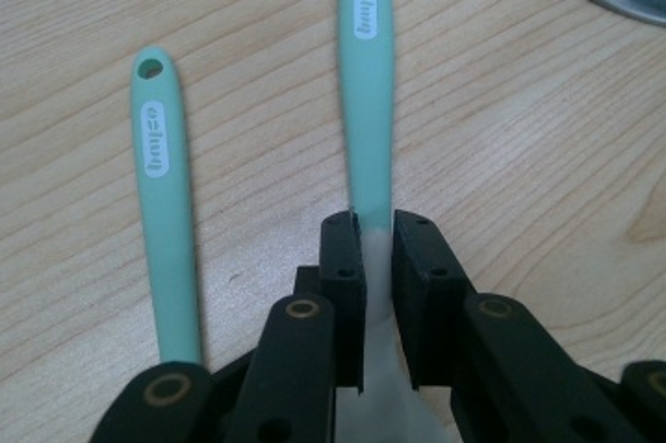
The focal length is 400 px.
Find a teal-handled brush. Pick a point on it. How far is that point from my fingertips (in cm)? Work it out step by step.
Where the fingertips would meet: at (366, 249), depth ≈ 11.4 cm
Teal-handled brush: at (156, 95), depth ≈ 12.0 cm
Ahead = object depth − fingertip depth = 12.0 − 11.4 = 0.6 cm
Right of the fingertips ≈ -6.2 cm
Down from the fingertips ≈ -4.6 cm
Straight-line distance = √(ahead² + right² + down²) = √(0.6² + (-6.2)² + (-4.6)²) = 7.7 cm
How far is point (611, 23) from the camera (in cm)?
13.3
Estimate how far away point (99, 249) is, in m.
0.12
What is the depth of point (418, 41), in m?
0.13
